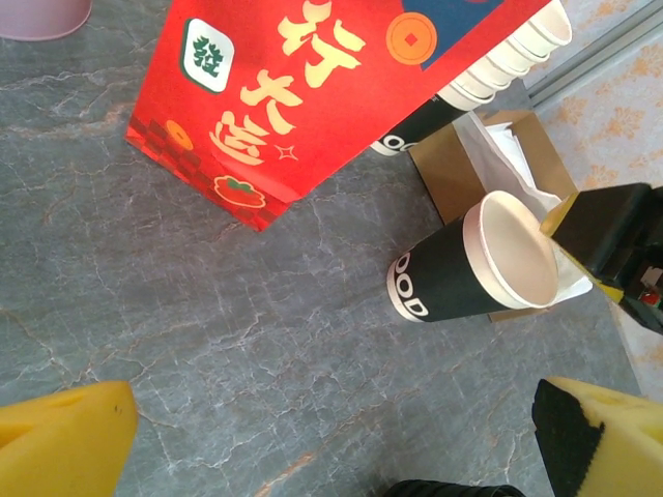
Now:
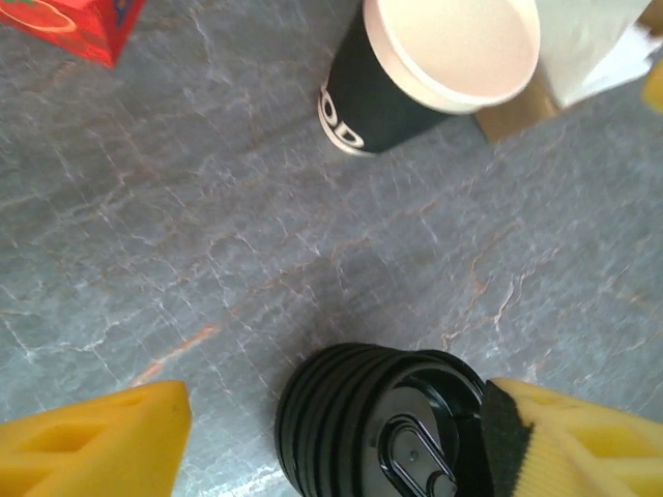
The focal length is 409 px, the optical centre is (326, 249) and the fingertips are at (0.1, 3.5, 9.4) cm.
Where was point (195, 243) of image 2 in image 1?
[302, 378]
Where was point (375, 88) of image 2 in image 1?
[460, 282]
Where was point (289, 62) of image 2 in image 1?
[369, 245]
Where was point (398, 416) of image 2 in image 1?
out of view
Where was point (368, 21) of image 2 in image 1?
[467, 242]
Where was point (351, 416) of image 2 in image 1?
out of view
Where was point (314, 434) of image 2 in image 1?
out of view
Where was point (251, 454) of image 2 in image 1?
out of view
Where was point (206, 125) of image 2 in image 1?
[316, 284]
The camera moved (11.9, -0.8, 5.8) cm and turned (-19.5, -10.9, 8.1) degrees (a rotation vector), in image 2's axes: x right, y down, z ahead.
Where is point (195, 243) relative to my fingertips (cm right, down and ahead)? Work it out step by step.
In image 1: (302, 378)
Lens distortion: small
Corrected for the turn = (302, 378) rotated by (19.5, 10.9, -8.1) degrees = (388, 232)
Shift in x = 388 - 195 = 193 px
Pixels from centre = 388 - 326 = 62 px
Depth = (focal length * move right - pixels from centre * move ahead) / shift = (409 * 11.9 - 62 * 5.8) / 193 = (4867.1 - 359.6) / 193 = 4507.5 / 193 = 23.4 cm
Right of the camera = (x - centre x) * depth / focal length = (195 - 326) * 23.4 / 409 = -7.5 cm
Down from the camera = (y - centre y) * depth / focal length = (243 - 249) * 23.4 / 409 = -0.3 cm
Offset = (right, down, depth) - fingertips = (-7.5, -0.3, 23.4) - (0.1, 3.5, 9.4) = (-7.6, -3.8, 14.0) cm
If I closed now, would that point be between the fingertips? no
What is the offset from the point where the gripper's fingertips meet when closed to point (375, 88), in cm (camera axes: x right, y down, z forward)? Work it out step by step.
In image 1: (460, 282)
Lens distortion: small
Corrected for the turn = (460, 282) rotated by (19.5, 10.9, -8.1) degrees = (555, 108)
Shift in x = 555 - 375 = 180 px
Pixels from centre = 555 - 326 = 229 px
Depth = (focal length * move right - pixels from centre * move ahead) / shift = (409 * 11.9 - 229 * 5.8) / 180 = (4867.1 - 1328.2) / 180 = 3538.9 / 180 = 19.7 cm
Right of the camera = (x - centre x) * depth / focal length = (375 - 326) * 19.7 / 409 = 2.4 cm
Down from the camera = (y - centre y) * depth / focal length = (88 - 249) * 19.7 / 409 = -7.8 cm
Offset = (right, down, depth) - fingertips = (2.4, -7.8, 19.7) - (0.1, 3.5, 9.4) = (2.3, -11.3, 10.3) cm
If I closed now, would that point be between the fingertips? no
